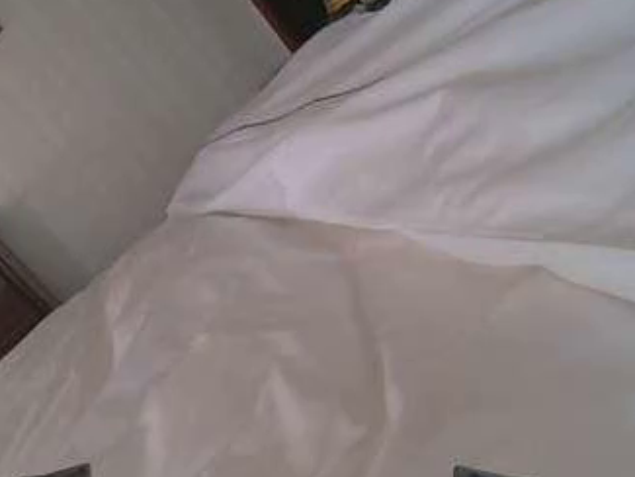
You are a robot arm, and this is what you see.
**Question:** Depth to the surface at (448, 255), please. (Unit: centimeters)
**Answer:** 55.2 centimeters.

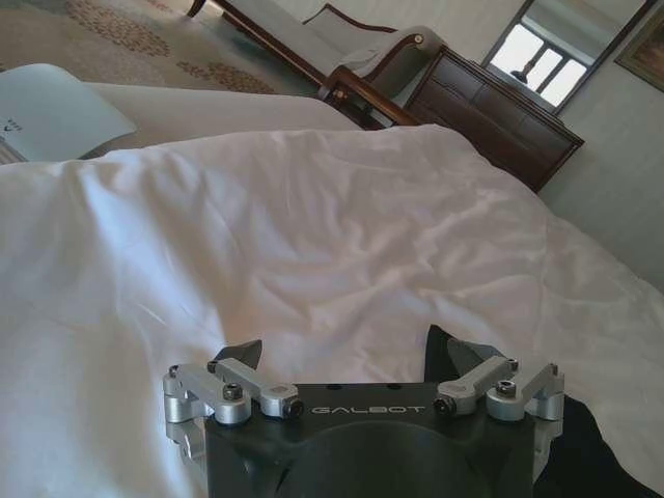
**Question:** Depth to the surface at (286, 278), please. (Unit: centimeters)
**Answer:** 38.3 centimeters.

